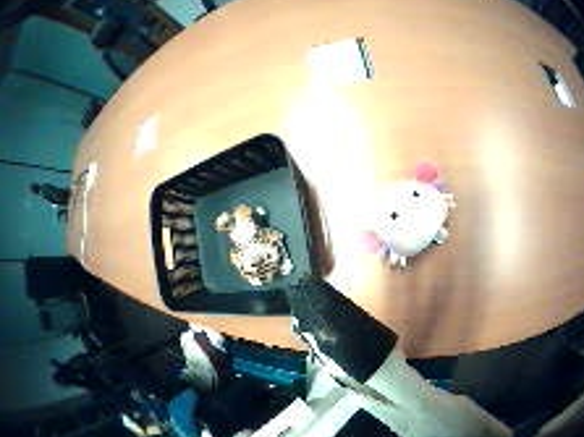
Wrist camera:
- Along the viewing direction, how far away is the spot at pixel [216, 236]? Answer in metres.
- I'd estimate 0.493 metres.
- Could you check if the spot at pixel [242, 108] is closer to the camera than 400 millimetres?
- no
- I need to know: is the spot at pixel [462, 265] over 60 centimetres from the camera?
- no
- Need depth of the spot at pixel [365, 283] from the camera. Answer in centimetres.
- I'd say 36.4 centimetres.
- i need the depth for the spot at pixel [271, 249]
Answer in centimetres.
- Close to 38.3 centimetres.
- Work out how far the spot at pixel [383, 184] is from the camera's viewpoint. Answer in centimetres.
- The depth is 36.7 centimetres.
